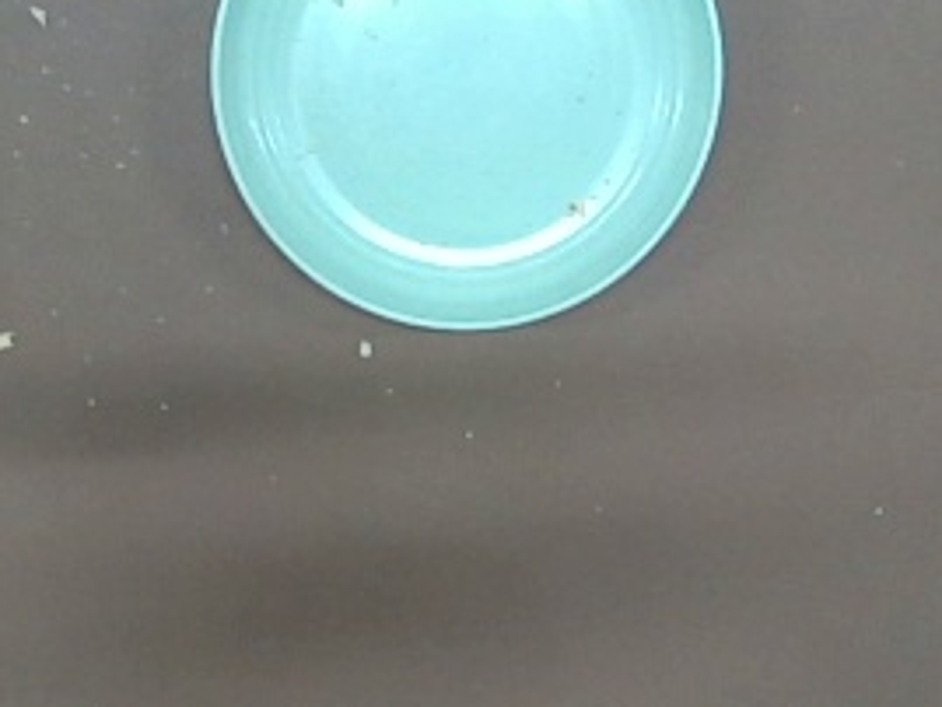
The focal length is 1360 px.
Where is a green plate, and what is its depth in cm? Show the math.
Position in the image: (471, 43)
Edges: (215, 70), (719, 70)
Apparent size = 719 - 215 = 504 px
Actual size ≈ 19.8 cm
Depth = focal length * actual size / apparent size = 1360 * 19.8 / 504 = 53.4 cm
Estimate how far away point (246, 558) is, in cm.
59.5
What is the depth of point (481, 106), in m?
0.548
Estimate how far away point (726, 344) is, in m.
0.581
